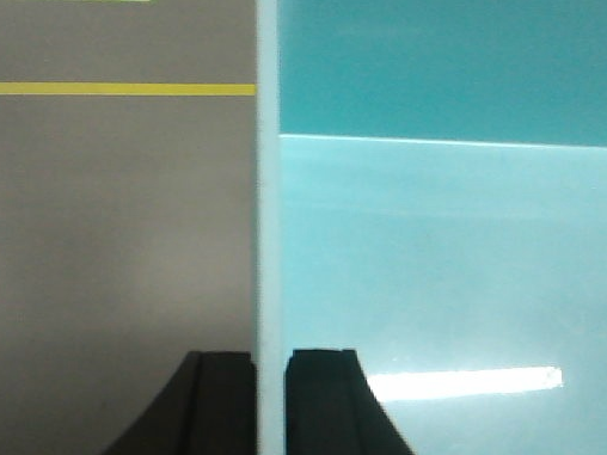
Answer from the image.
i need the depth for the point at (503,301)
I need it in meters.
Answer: 0.277 m, roughly.
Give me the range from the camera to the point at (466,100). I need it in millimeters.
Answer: Approximately 287 mm.
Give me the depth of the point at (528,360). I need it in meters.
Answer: The depth is 0.253 m.
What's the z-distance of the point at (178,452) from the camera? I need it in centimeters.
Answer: That's 8.4 cm.
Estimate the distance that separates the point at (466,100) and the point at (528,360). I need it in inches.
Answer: approx 4.8 in
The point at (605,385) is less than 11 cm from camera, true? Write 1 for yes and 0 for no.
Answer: 0
